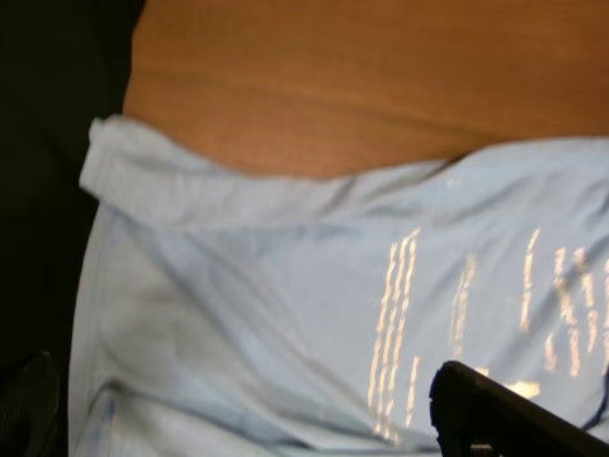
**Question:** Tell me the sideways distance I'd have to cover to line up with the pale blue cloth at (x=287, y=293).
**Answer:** 3.1 cm to the right

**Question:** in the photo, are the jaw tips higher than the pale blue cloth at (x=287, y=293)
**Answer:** no

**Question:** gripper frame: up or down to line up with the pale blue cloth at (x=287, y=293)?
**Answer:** down

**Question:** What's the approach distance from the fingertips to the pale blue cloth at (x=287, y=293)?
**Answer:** 19.1 cm

